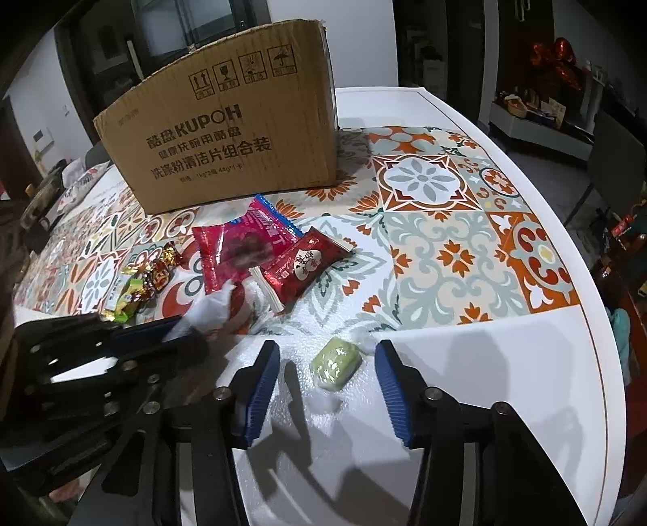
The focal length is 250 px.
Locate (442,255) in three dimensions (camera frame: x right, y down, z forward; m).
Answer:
(0.078, -0.016, 0.156)

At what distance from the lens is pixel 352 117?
0.326m

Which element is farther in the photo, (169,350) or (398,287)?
(398,287)

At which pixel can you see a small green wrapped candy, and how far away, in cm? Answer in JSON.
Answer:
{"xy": [336, 364], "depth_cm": 11.8}

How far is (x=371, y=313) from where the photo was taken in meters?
0.141

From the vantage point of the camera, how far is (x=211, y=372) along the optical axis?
0.429 feet

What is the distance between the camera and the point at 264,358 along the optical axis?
0.100 metres

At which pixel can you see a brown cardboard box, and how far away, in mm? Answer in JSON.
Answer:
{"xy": [227, 134], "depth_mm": 164}

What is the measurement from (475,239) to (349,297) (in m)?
0.106

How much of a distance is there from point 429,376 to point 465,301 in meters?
0.053

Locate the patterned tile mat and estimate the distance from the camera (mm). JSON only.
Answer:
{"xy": [445, 227], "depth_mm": 171}

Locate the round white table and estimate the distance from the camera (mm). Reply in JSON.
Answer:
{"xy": [506, 389], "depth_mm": 101}

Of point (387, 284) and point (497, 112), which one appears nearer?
point (387, 284)

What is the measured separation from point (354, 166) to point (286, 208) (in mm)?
85

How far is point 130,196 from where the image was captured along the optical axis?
0.312 metres

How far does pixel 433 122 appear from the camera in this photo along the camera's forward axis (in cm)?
29.5

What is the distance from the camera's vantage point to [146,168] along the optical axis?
0.183 m

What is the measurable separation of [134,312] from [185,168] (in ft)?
0.452

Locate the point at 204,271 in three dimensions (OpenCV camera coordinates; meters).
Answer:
(-0.080, -0.005, 0.149)

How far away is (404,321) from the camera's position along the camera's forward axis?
13.5cm

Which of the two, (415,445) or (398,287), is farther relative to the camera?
(398,287)
